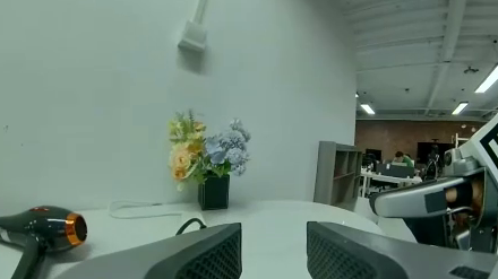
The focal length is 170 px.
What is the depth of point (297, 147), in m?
1.10
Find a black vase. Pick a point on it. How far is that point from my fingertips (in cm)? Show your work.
Where the fingertips would meet: pixel (286, 221), depth ≈ 11.0 cm
Black vase: pixel (213, 194), depth ≈ 53.8 cm
Ahead = object depth − fingertip depth = 53.8 − 11.0 = 42.8 cm
Right of the fingertips ≈ -21.1 cm
Down from the fingertips ≈ 11.9 cm
Total distance = √(ahead² + right² + down²) = √(42.8² + (-21.1)² + 11.9²) = 49.2 cm
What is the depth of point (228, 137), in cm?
46.4
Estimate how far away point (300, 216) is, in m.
0.57
